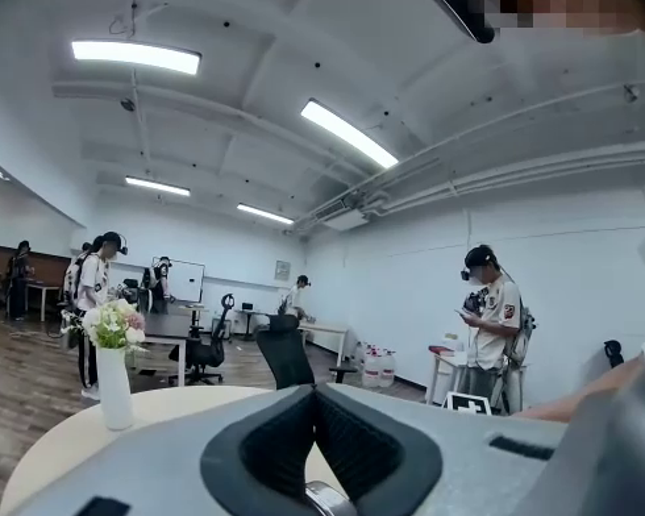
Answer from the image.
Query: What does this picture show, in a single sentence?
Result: It shows a wide-angle view past a gripper into a bright office-like room where several people with headgear and backpacks stand among desks and chairs.
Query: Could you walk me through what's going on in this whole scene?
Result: Several people wearing dark headgear and backpacks are standing around a large white-walled room with a wood-look floor and bright ceiling lights. In the foreground, dark gripper jaws hover by a pale round table with a white vase of flowers on it. Office chairs, desks and a whiteboard can be seen further back.
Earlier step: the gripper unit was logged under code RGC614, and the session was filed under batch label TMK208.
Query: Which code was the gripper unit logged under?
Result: Code RGC614
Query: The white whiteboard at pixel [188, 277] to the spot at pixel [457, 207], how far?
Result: 5.53 metres
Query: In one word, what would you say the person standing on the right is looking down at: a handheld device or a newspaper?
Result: Device
